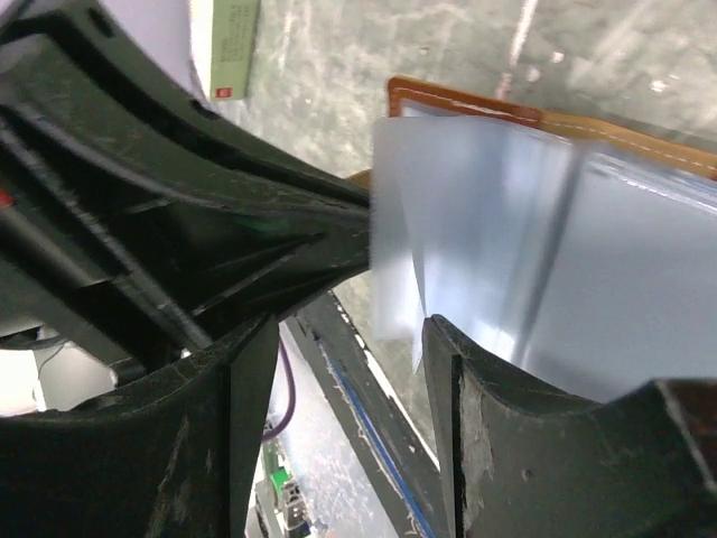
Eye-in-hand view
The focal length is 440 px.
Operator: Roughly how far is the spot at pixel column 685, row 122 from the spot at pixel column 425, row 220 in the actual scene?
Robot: 0.074 metres
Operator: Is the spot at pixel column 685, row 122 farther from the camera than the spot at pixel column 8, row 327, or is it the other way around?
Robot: the spot at pixel column 8, row 327
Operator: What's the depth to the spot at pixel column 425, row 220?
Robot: 0.148 metres
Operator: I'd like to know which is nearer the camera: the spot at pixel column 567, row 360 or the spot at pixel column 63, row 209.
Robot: the spot at pixel column 63, row 209
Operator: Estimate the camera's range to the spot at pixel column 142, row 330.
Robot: 0.132 metres
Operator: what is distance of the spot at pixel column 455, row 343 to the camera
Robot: 0.109 metres
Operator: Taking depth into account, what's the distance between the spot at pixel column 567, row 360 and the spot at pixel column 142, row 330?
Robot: 0.125 metres
